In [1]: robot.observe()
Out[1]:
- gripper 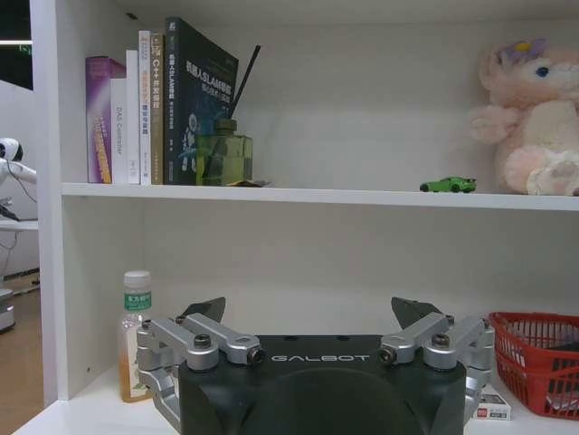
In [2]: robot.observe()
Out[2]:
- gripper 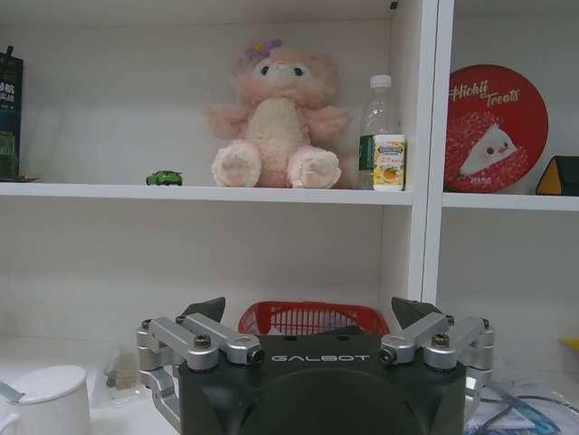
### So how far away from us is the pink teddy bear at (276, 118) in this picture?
It's roughly 58.7 cm from the lens.

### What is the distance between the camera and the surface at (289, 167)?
Somewhere near 54.9 cm.

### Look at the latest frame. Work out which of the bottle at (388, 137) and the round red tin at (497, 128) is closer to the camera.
It's the bottle.

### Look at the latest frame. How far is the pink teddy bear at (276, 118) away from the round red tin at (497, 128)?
My estimate is 37.4 cm.

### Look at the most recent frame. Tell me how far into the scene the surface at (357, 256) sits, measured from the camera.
About 71.8 cm.

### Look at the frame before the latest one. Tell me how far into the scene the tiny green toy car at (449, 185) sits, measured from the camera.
The camera is 52.9 cm from the tiny green toy car at (449, 185).

